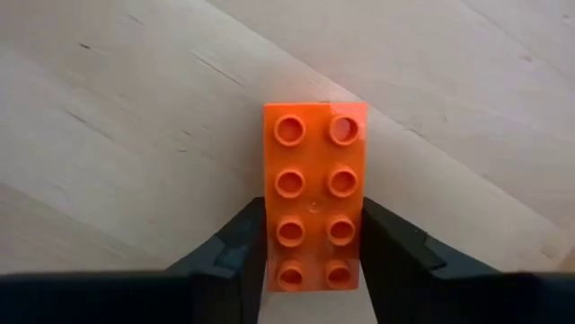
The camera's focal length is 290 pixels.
Find the depth of the spot at pixel <60, 97>. Answer in cm. Don't use digits. -> ten centimetres
At what distance from the camera does the spot at pixel <247, 179> appear (cm)? Don't use digits. -> eleven centimetres
Can you tell me whether the spot at pixel <525, 211> or the spot at pixel <278, 219> is closer to the camera? -> the spot at pixel <278, 219>
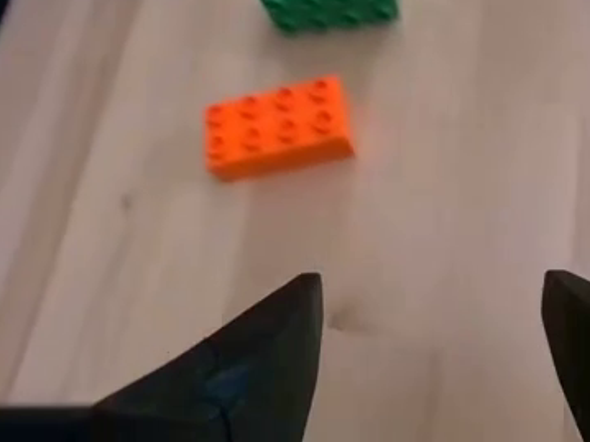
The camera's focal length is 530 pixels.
Find the depth of the spot at pixel <437, 209>. Answer in cm. Don't use digits. -> twenty-two centimetres
At what distance from the camera does the spot at pixel <543, 240> appear (cm)? Don't use digits. -> twenty centimetres
Can you tell me whether the spot at pixel <204, 255> or the spot at pixel <410, 339> is closer to the camera? -> the spot at pixel <410, 339>
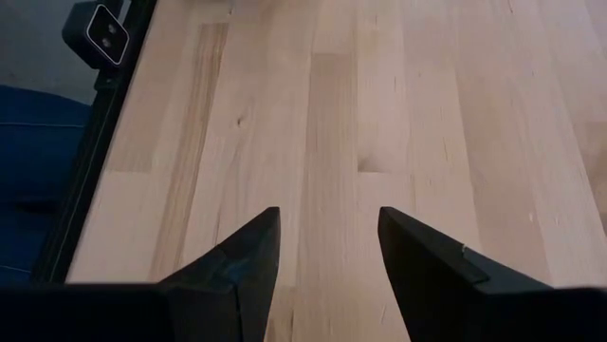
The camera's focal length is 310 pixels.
Find the depth of the spot at pixel <211, 25>. Answer in cm. Don't use digits. -> thirty-four centimetres
At what distance from the camera does the spot at pixel <192, 234> appear (cm)? Don't use digits. -> twenty-six centimetres
Can you tell me whether the spot at pixel <478, 228> or the spot at pixel <207, 273> is closer to the camera? -> the spot at pixel <207, 273>
